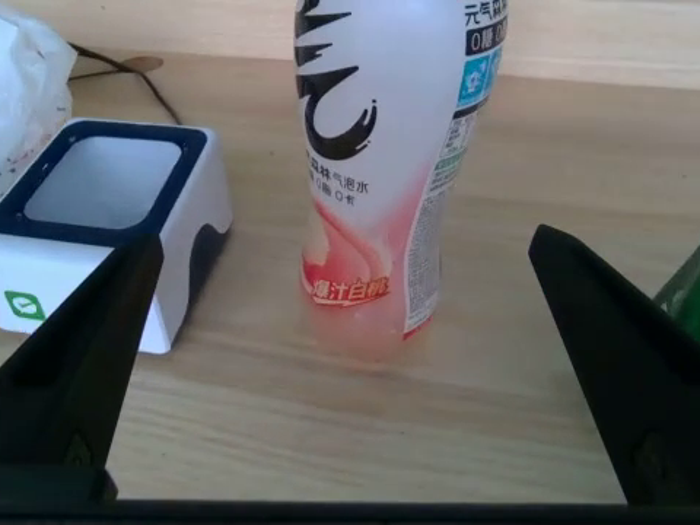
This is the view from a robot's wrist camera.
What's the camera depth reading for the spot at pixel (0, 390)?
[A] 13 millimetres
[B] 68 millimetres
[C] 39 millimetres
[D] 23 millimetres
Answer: B
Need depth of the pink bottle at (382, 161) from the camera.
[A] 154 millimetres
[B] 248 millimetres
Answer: A
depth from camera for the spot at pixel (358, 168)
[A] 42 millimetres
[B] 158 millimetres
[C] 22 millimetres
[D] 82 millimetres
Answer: B
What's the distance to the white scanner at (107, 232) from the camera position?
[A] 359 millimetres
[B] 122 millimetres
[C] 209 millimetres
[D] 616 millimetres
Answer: C
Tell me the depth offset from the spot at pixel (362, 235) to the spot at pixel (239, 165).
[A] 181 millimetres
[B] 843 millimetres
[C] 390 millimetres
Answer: A
